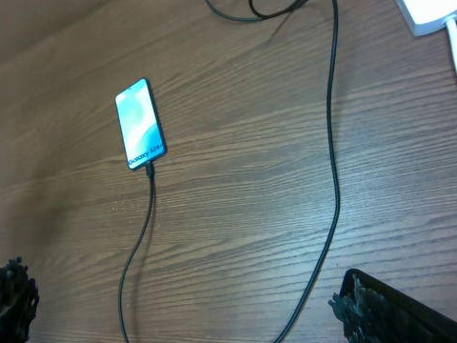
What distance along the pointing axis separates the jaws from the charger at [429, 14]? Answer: 30.8 cm ahead.
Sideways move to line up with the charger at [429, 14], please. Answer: 26.0 cm right or so.
